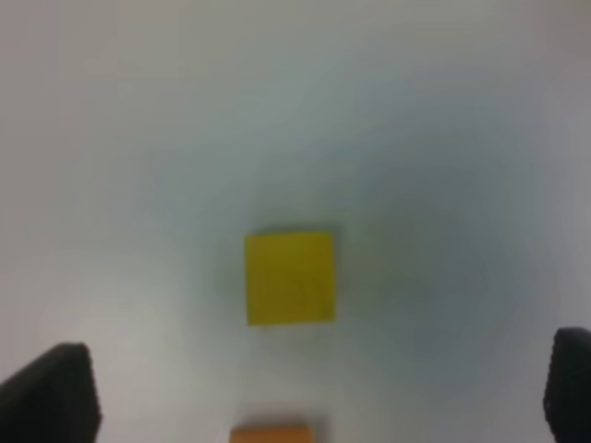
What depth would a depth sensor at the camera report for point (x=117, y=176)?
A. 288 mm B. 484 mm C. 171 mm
A
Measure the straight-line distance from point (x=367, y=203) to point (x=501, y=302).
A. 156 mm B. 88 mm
B
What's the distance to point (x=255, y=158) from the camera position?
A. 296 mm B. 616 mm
A
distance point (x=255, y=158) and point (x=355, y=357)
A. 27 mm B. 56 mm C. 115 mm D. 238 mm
C
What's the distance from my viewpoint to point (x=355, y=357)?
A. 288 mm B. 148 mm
A
